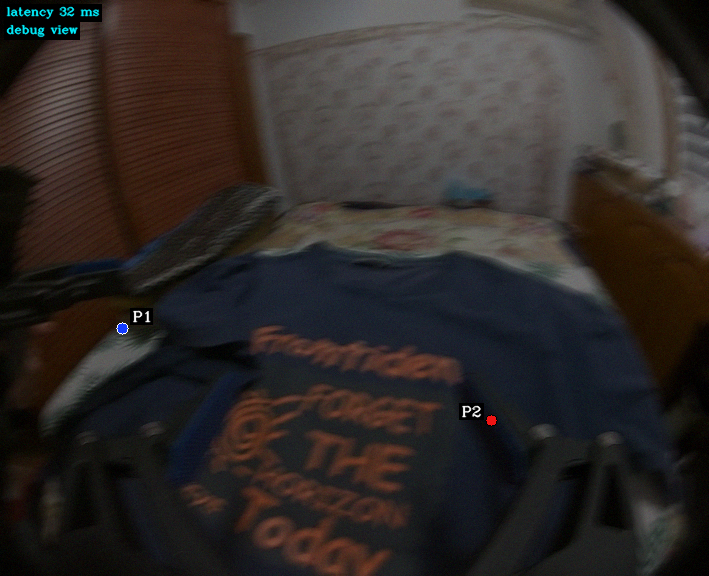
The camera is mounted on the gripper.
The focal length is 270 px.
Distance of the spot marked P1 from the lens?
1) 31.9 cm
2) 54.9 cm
1
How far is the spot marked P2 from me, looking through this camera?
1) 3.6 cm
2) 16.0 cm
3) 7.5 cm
3
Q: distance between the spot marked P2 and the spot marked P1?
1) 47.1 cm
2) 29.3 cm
1
